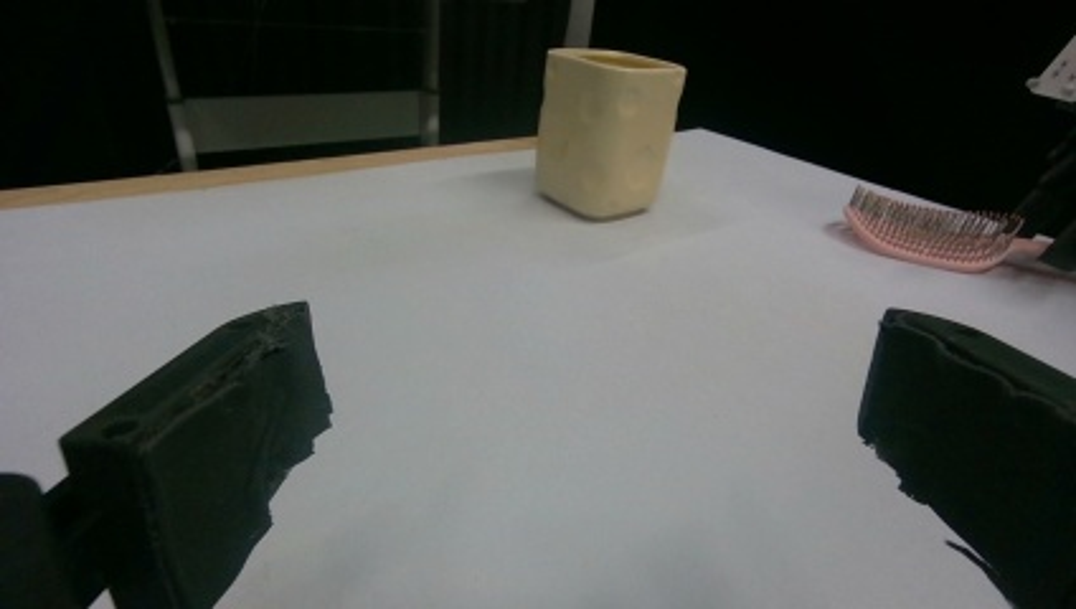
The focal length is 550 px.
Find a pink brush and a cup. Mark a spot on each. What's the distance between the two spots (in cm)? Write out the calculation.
Pink brush: at (963, 242), depth ~ 41.6 cm
Cup: at (607, 123), depth ~ 37.3 cm
Gap across the image ~ 28.8 cm
Depth gap = 41.6 - 37.3 = 4.3 cm
Total distance = sqrt(gap across the image**2 + depth gap**2) = sqrt(28.8**2 + 4.3**2) = 29.1 cm
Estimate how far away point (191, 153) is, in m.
1.539
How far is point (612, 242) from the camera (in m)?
0.386
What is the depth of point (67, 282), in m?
0.264
